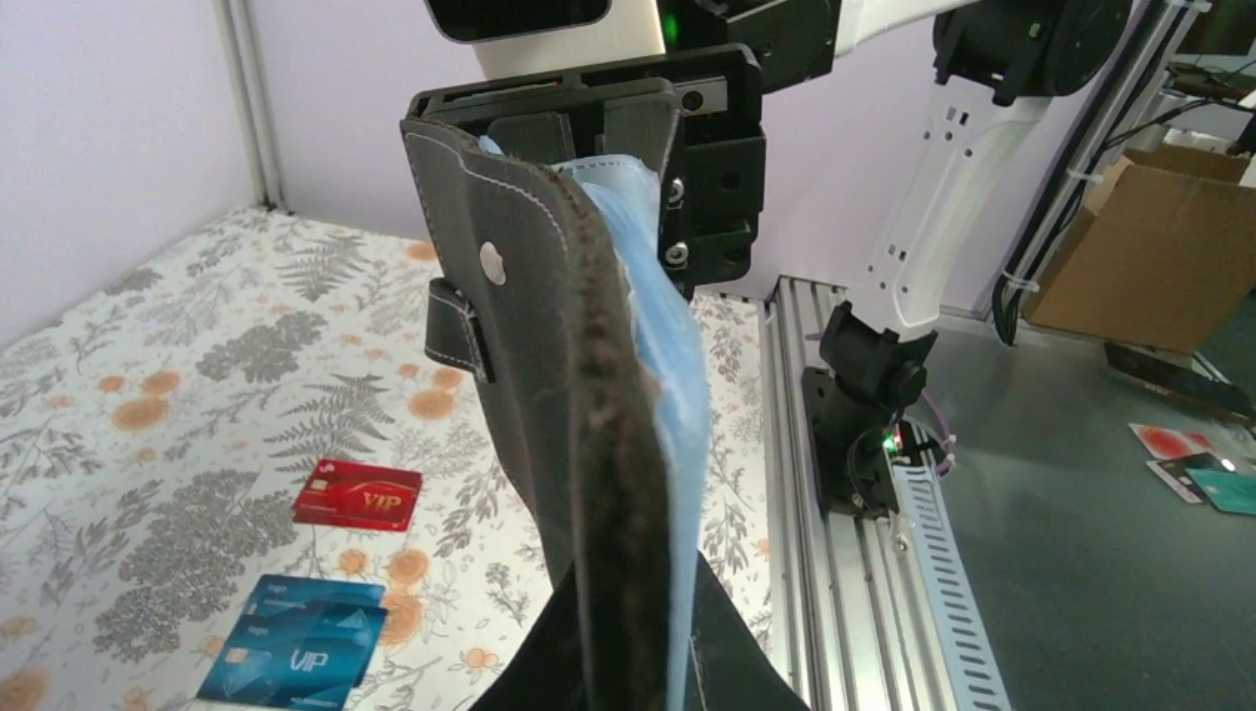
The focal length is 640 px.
Query: So which is further, the red credit card located at (x=354, y=495) or the cardboard box located at (x=1148, y=277)?
Result: cardboard box
